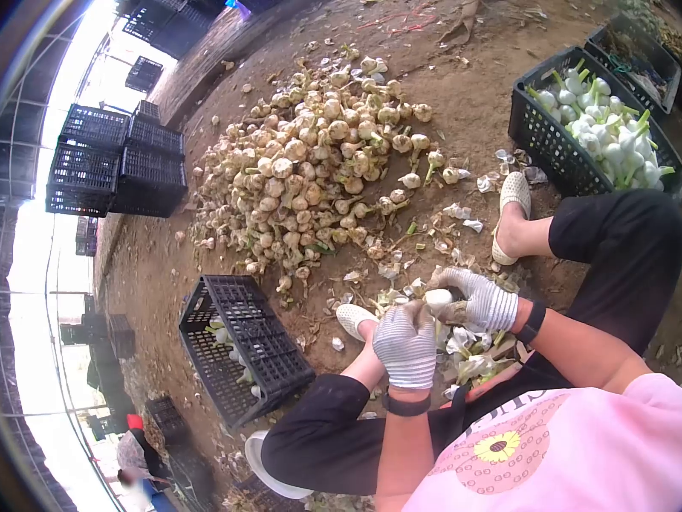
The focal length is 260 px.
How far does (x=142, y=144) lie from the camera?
1061mm

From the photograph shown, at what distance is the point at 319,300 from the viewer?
31.24 inches

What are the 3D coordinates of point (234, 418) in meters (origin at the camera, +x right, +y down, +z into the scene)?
(-0.360, 0.517, 0.676)

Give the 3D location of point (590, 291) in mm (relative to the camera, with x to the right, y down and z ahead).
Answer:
(351, 48, 239)

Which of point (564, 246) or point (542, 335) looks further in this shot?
point (564, 246)

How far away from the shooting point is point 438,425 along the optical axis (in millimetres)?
359

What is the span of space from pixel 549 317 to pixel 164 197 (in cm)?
164.8

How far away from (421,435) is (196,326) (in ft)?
2.832

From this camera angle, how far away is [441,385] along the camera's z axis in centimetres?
60.0

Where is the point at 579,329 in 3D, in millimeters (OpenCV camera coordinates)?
(310, 96, 226)

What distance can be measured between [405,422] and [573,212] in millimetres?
416

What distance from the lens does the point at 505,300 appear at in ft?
0.954

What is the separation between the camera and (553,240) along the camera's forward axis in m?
0.344

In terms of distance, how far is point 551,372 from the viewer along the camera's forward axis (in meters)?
0.278

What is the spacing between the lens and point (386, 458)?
29.1 centimetres

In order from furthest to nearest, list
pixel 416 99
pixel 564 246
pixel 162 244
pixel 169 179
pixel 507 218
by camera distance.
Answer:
pixel 162 244 → pixel 169 179 → pixel 416 99 → pixel 507 218 → pixel 564 246

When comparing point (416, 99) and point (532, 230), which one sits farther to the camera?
point (416, 99)

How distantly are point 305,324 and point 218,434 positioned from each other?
3.268ft

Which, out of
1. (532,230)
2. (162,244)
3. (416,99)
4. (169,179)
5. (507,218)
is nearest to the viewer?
(532,230)

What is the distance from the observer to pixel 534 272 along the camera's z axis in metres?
0.518

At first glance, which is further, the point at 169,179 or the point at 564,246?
the point at 169,179

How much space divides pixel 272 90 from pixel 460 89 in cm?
80.2

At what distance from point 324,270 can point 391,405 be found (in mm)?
530
